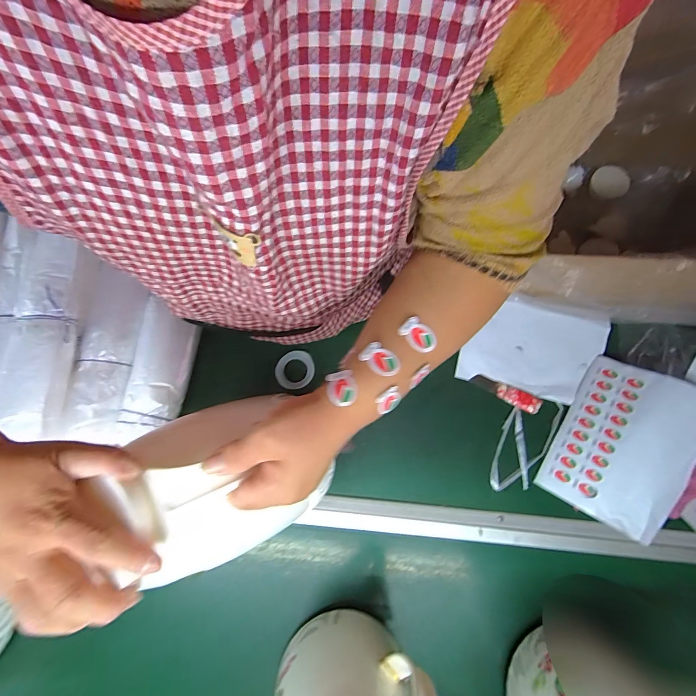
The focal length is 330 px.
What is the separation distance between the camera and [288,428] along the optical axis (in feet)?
0.774

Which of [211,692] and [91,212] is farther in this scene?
[211,692]

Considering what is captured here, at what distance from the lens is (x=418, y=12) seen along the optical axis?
13.9 centimetres

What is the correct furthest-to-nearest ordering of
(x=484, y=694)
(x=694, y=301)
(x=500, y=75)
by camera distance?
(x=694, y=301) → (x=484, y=694) → (x=500, y=75)

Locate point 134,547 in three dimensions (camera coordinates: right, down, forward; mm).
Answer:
(-135, 126, 216)

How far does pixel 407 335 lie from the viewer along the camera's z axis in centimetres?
27.0

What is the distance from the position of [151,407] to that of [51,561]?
27.6 cm

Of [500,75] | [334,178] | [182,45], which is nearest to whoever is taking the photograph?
[182,45]

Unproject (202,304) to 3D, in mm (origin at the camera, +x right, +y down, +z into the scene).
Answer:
(-156, -47, 360)

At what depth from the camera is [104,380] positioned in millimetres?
469

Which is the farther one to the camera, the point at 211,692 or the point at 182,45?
the point at 211,692

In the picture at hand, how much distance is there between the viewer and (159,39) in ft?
0.365

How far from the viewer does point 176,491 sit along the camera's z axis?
9.59 inches

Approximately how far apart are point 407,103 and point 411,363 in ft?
0.561

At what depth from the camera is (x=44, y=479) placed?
0.220 metres

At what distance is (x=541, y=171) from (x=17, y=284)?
25.56 inches

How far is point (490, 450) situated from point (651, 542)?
9.78 inches

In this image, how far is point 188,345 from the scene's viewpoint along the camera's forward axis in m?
0.506

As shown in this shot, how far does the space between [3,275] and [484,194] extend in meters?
0.651

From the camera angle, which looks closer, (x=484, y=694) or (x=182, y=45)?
(x=182, y=45)

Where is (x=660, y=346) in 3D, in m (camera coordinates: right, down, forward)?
(0.532, -0.003, 0.565)

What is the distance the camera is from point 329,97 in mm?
166

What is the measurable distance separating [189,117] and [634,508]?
66.1 centimetres
